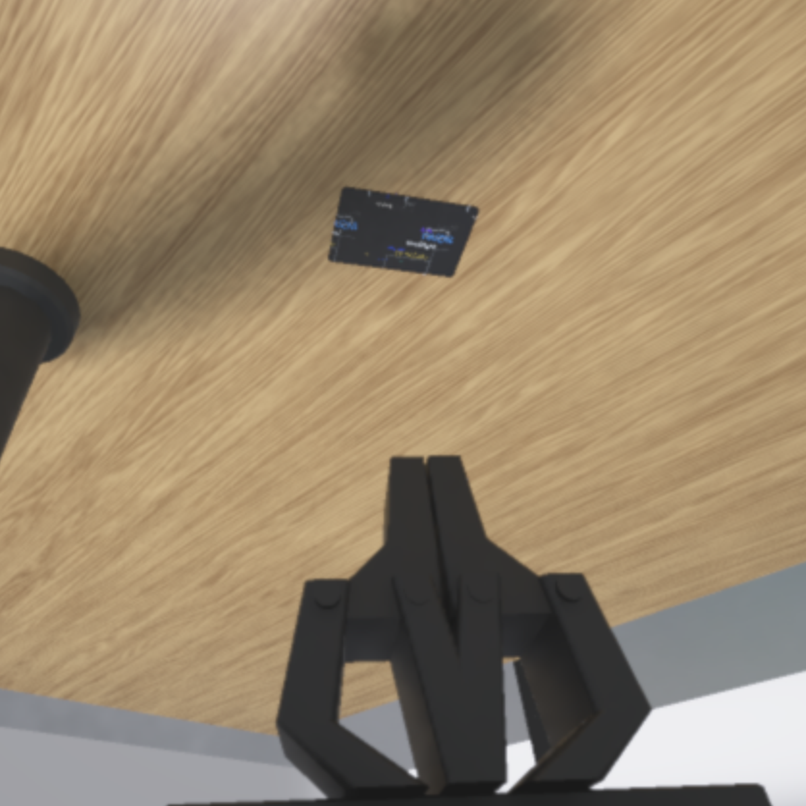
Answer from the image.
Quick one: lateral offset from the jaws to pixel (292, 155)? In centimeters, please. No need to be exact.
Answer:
From here, 4 centimeters left.
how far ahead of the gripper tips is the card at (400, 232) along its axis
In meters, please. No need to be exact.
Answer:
Something like 0.25 meters.
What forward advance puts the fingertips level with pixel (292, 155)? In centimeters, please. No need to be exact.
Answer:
Approximately 25 centimeters.
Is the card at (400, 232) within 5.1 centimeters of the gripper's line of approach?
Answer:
no
